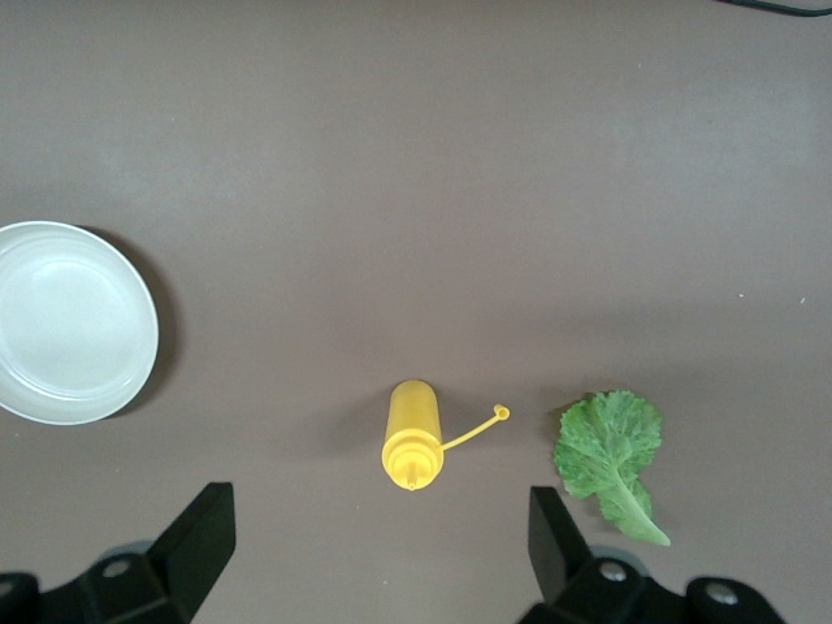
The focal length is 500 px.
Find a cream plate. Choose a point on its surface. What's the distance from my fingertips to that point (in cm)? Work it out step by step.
Where the fingertips would meet: pixel (386, 497), depth ≈ 16.4 cm
Cream plate: pixel (79, 328), depth ≈ 49.8 cm
Forward = object depth - fingertip depth = 49.8 - 16.4 = 33.4 cm
Right of the fingertips ≈ -32.8 cm
Down from the fingertips ≈ -4.6 cm
Straight-line distance = sqrt(forward^2 + right^2 + down^2) = sqrt(33.4^2 + (-32.8)^2 + (-4.6)^2) = 47.0 cm
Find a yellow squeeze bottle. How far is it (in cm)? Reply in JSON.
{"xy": [414, 449], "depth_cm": 37.5}
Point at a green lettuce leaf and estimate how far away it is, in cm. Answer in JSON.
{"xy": [611, 432], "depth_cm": 51.2}
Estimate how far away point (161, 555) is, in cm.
11.3
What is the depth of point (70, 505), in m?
0.536
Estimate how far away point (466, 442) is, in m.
0.530
